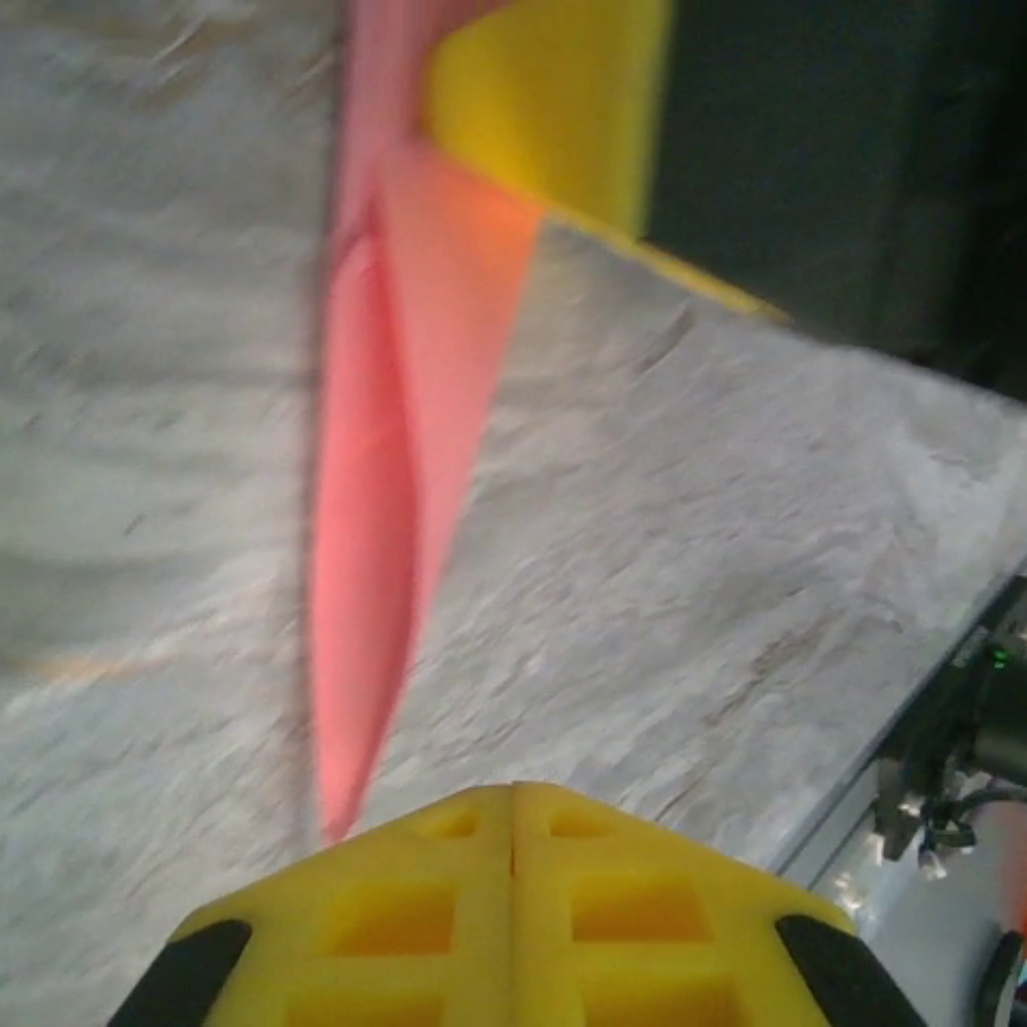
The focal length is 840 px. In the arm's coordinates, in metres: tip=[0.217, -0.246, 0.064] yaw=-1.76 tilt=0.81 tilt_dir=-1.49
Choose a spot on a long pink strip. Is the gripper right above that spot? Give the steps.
Long pink strip: at (433, 247)
Where the gripper would land: (257, 681)
Gap right in the image ≈ 0.035 m
Gap up in the image ≈ 0.066 m
Image right, in the arm's axes = (cos(yaw), sin(yaw)) = (cos(-1.76), sin(-1.76)) = (-0.188, -0.982)
Image up, in the arm's axes = (-sin(yaw), cos(yaw)) = (0.982, -0.188)
Move = gap right × image right + gap up × image up = 0.035 × (-0.188, -0.982) + 0.066 × (0.982, -0.188) = (0.058, -0.047) m
Target = tip + move = (0.217, -0.246) + (0.058, -0.047) = (0.275, -0.293) m
Distance to move = √(0.058² + (-0.047)²) = 0.075 m
Lined up (within 0.02 m)? 0.075 ≥ 0.02, so no
